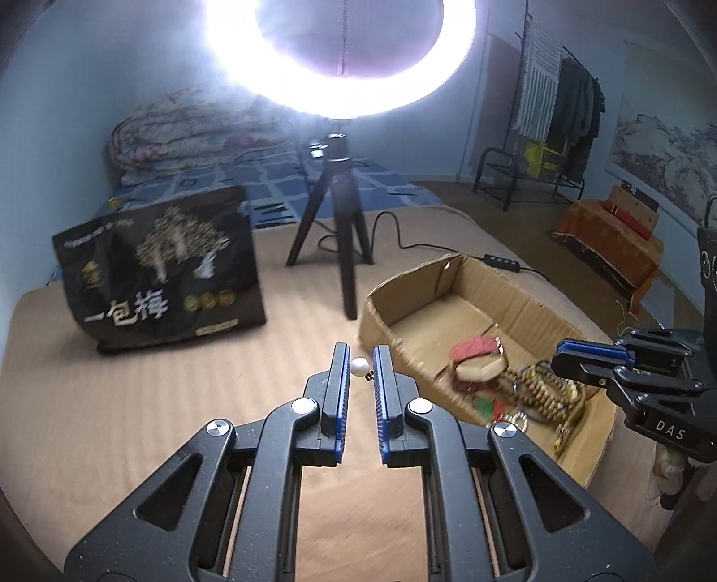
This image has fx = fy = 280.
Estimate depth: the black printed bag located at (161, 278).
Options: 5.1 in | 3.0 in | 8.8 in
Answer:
8.8 in
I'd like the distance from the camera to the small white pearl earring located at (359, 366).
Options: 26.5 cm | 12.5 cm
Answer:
12.5 cm
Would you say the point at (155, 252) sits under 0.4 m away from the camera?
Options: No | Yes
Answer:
Yes
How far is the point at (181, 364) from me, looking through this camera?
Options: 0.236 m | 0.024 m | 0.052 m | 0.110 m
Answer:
0.236 m
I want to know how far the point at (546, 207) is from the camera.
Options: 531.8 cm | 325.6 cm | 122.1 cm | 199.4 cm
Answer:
199.4 cm
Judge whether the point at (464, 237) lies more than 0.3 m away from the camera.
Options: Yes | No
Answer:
Yes
